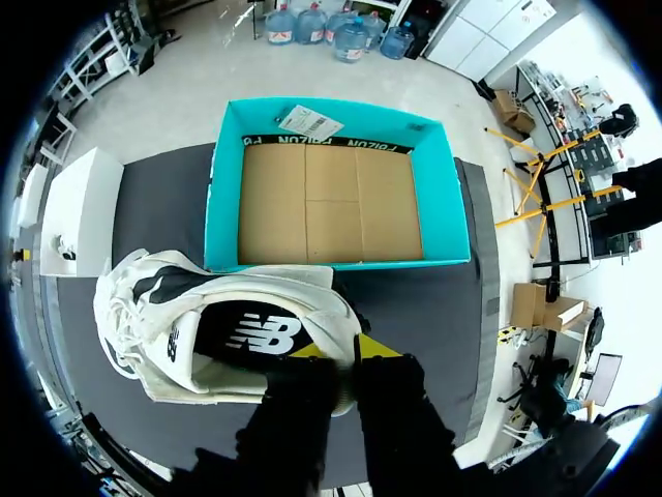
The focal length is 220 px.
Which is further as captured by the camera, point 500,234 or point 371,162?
point 500,234

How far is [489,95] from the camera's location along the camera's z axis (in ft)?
5.97

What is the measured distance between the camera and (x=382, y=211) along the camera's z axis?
1.509 ft

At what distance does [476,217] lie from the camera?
53.5 cm

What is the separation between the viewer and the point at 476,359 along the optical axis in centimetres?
49.7

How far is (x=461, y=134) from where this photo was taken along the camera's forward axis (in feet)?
5.21

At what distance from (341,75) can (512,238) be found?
209.5 cm

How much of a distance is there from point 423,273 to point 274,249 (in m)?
0.33

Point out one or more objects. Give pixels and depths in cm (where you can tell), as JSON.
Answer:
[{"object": "shoe", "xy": [206, 332]}, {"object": "teal shoebox", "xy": [223, 217], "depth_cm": 30.3}]

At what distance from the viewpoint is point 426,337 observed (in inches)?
18.33

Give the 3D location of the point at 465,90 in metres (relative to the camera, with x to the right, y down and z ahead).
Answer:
(1.423, -1.955, 1.737)

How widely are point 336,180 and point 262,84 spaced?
5.078ft

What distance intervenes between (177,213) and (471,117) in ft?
8.27

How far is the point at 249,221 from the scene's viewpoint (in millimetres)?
394

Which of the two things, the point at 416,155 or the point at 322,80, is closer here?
the point at 416,155

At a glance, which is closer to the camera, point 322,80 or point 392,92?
point 322,80

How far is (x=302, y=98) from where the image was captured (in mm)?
290

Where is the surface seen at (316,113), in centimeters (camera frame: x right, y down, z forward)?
(-5.5, -25.5, 33.0)
